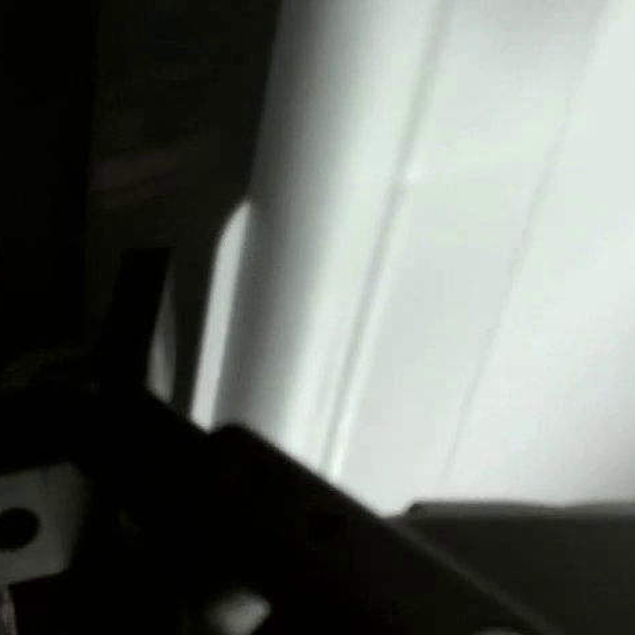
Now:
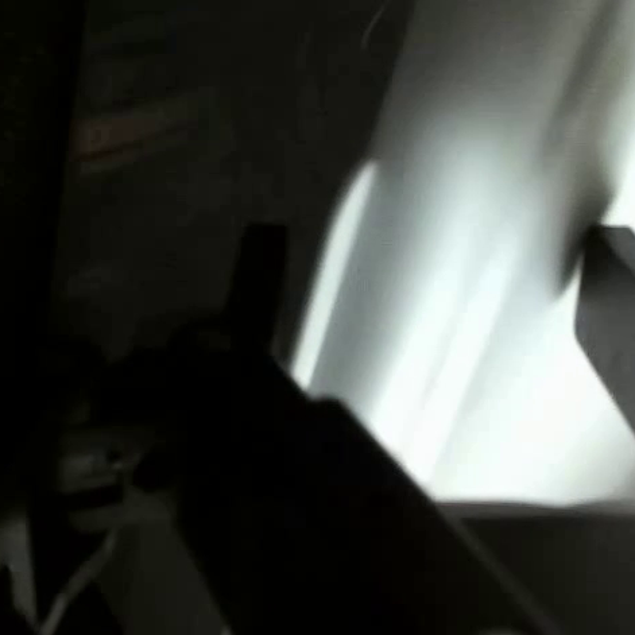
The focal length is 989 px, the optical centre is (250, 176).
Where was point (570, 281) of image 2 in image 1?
moved
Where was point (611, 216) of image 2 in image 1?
moved
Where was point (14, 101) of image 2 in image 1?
[46, 150]
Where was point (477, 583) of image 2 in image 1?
on the gripper
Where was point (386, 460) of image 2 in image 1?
on the gripper
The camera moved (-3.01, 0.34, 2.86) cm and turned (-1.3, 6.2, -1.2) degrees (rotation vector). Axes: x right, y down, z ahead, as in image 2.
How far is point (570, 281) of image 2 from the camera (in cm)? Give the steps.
In image 1: it moved, so can't triangulate
Depth by eye ≈ 17.3 cm
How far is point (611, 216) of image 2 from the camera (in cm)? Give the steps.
In image 1: it moved, so can't triangulate
Depth by eye ≈ 17.4 cm
